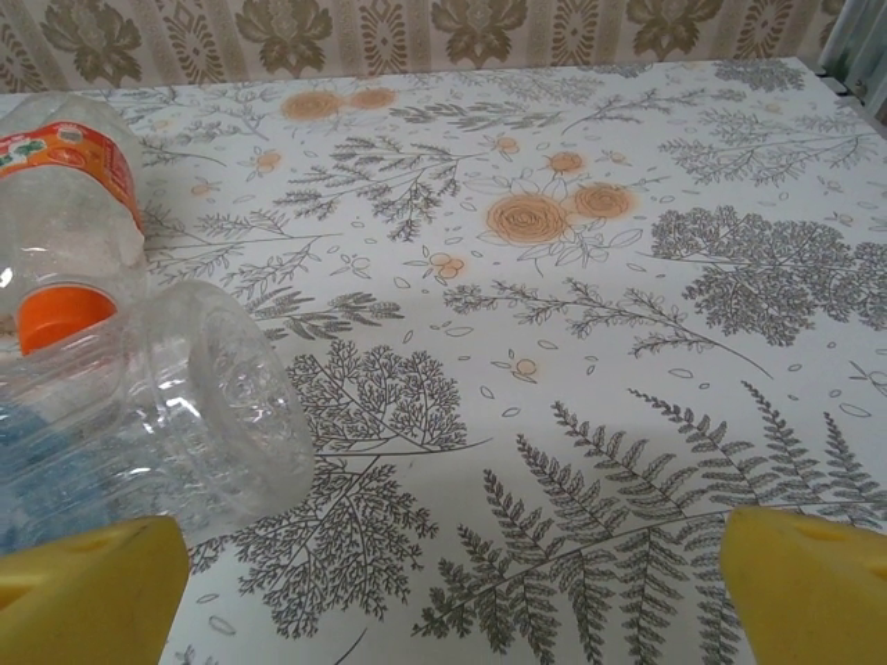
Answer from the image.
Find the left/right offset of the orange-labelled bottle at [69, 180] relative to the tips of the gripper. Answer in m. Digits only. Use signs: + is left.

+0.148

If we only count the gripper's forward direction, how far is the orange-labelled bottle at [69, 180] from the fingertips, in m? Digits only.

0.146

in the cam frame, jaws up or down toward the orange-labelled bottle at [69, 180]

up

